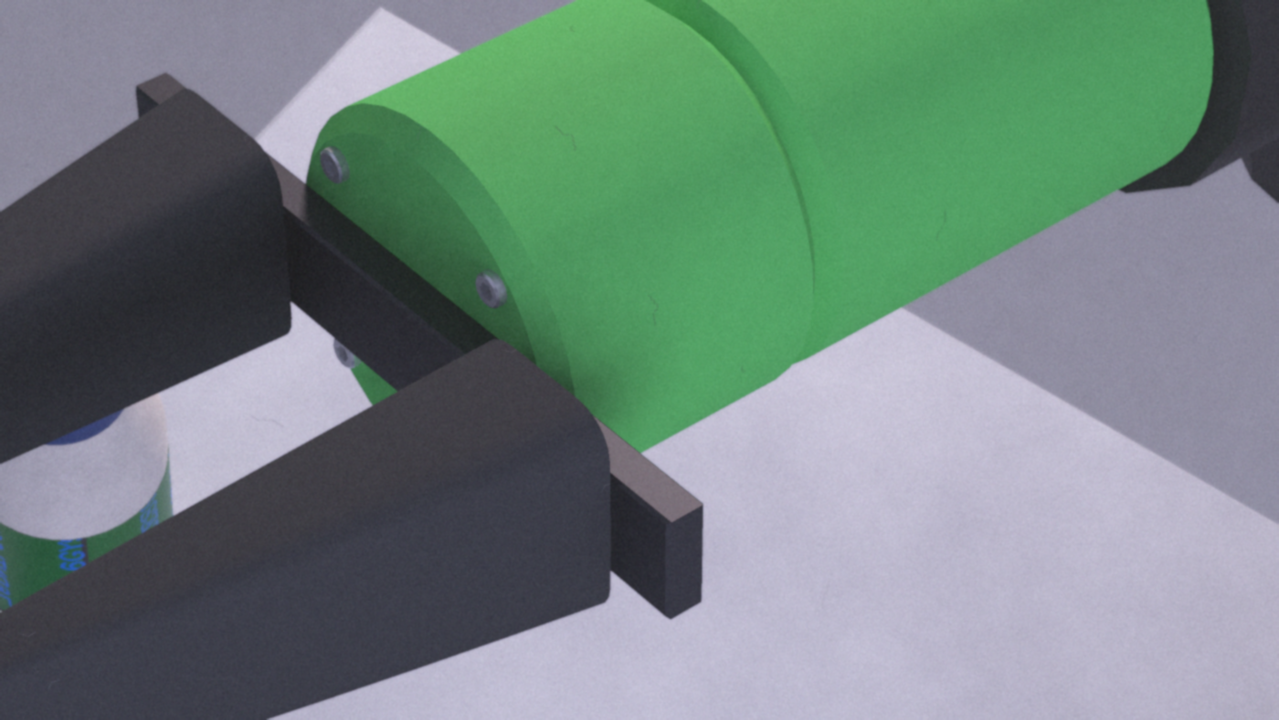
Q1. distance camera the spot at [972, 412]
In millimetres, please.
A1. 855 mm

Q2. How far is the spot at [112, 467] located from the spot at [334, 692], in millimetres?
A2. 314 mm

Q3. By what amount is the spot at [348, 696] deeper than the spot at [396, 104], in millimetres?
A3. 336 mm

